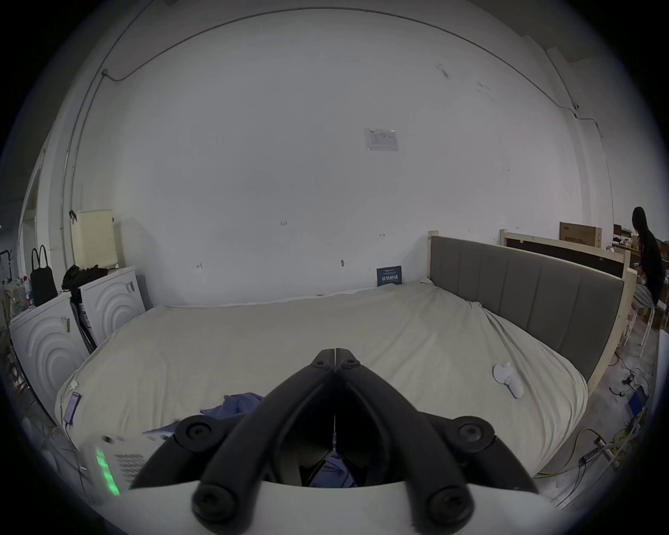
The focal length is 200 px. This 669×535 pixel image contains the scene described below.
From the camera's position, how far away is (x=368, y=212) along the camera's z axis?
1.211m

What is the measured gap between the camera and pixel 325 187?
3.779 ft

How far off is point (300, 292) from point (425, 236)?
0.932 m

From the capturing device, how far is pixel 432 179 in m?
1.196

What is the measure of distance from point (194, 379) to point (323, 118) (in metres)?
1.499

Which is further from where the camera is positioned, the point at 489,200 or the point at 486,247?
the point at 489,200

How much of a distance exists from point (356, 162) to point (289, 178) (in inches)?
16.87

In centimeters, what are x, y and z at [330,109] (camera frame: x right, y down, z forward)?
(-2.6, -103.8, 103.1)

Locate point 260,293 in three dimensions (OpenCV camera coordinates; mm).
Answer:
(-490, 171, 1247)

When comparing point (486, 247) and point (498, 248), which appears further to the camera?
point (486, 247)

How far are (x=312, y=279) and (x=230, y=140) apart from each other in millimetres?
1090

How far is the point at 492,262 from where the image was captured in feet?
2.172

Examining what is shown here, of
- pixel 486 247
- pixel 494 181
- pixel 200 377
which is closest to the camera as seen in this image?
pixel 200 377

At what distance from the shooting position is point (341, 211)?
1194 mm

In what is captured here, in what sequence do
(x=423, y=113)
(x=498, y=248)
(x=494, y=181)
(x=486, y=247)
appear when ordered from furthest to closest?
(x=494, y=181)
(x=423, y=113)
(x=486, y=247)
(x=498, y=248)

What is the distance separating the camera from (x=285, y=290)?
125.9 cm

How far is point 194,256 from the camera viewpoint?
1.152m

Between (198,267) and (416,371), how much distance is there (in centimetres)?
140.1

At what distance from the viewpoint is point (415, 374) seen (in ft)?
1.588

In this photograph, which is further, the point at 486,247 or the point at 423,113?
the point at 423,113

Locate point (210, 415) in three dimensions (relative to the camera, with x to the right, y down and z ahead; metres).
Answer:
(-0.320, 0.381, 0.351)

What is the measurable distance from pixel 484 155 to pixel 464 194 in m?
0.468

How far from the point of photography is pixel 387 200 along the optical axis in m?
1.205
